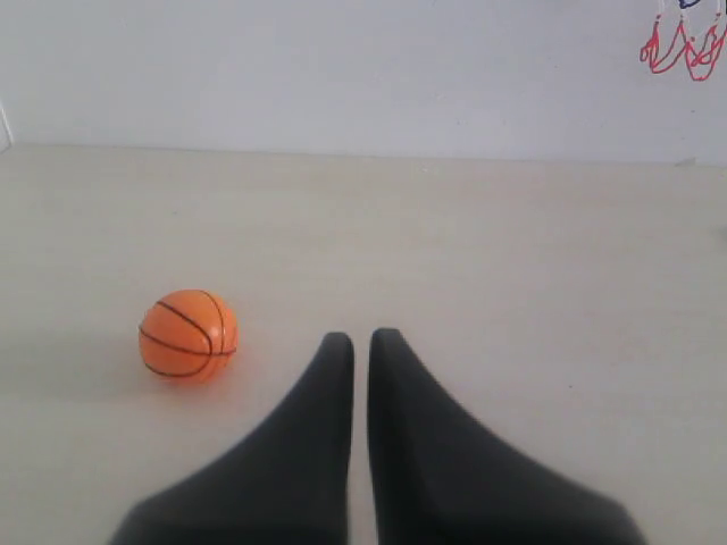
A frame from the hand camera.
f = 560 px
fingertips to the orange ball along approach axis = 208 millimeters
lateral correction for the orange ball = left
